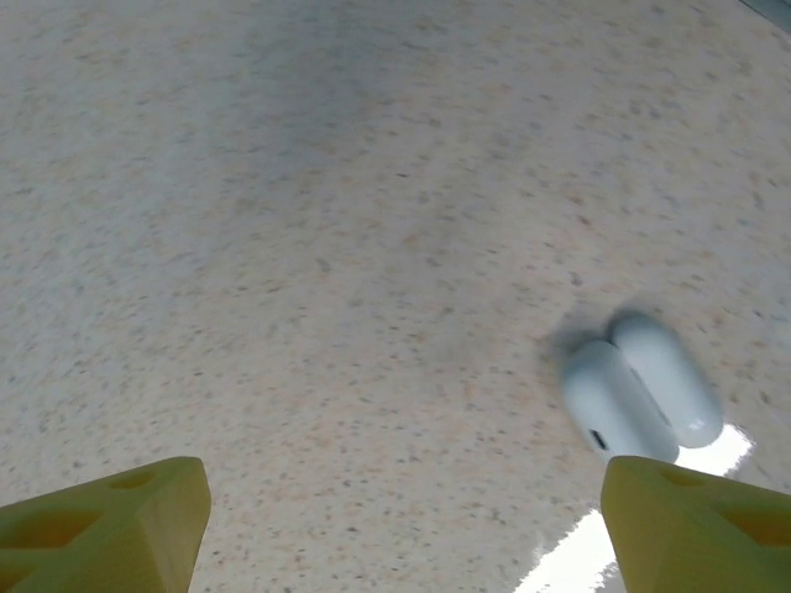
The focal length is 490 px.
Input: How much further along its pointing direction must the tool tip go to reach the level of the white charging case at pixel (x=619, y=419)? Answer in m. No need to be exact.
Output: 0.08 meters
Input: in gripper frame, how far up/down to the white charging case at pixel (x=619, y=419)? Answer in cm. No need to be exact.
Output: down: 5 centimeters
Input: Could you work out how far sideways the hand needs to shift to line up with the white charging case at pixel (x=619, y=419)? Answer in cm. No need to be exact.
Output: right: 8 centimeters
